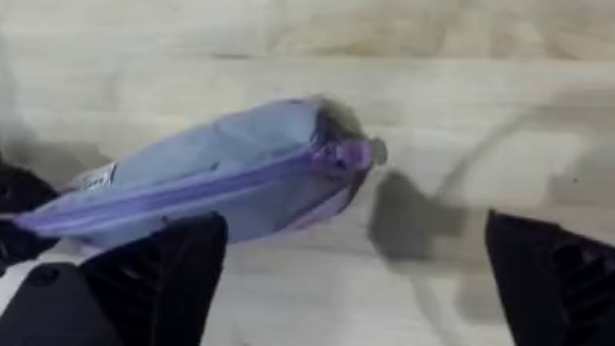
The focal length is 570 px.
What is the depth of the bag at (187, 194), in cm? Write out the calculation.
Real size ~ 20.7 cm
Edge pixels: (48, 237), (369, 139)
Apparent size = sqrt((369 - 48)**2 + (237 - 139)**2) = 336 px
Depth = focal length * real size / apparent size = 570 * 20.7 / 336 = 35.1 cm
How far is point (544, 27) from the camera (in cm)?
35.0
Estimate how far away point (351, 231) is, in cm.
39.0
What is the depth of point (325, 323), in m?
0.398
